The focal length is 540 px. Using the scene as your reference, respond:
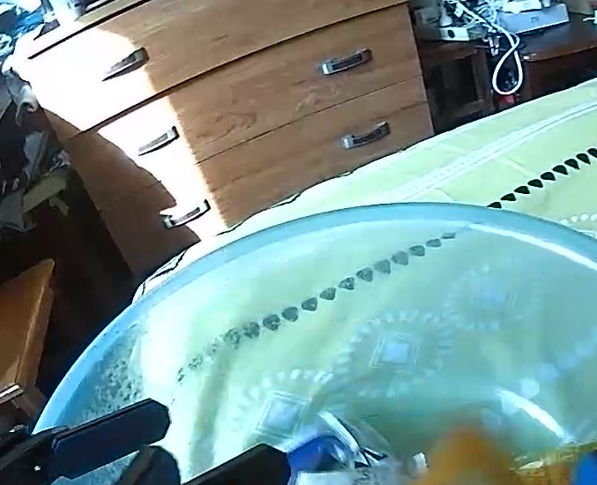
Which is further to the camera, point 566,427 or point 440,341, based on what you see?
point 440,341

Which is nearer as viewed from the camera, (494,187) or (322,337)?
(322,337)

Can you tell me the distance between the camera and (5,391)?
2.199 feet

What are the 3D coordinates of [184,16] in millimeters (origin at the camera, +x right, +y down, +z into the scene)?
(-224, -427, 944)

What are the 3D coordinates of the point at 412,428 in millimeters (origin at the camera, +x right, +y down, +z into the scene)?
(73, 121, 333)

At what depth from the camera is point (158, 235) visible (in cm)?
113.5

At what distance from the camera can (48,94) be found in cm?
94.0

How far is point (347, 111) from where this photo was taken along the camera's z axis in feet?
3.754

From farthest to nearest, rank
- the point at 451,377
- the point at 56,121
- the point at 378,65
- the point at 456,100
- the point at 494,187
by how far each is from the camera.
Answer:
1. the point at 456,100
2. the point at 378,65
3. the point at 56,121
4. the point at 494,187
5. the point at 451,377

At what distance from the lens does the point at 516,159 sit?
541 mm

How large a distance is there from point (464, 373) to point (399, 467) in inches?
4.24

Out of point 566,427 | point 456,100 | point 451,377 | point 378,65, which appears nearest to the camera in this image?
point 566,427

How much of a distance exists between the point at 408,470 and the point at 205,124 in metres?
0.906

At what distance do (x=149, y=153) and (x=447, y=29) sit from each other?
0.735 metres

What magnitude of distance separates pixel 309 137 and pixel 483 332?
83.5cm

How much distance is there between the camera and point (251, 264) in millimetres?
329

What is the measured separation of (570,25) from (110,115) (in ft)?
3.812

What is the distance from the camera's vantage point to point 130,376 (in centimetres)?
30.7

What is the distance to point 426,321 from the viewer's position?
39.5 centimetres

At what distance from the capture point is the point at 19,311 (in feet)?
2.707

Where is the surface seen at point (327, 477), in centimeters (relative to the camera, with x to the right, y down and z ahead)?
(1.3, 12.5, 27.0)

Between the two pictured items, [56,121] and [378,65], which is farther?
[378,65]

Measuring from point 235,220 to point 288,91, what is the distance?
299mm
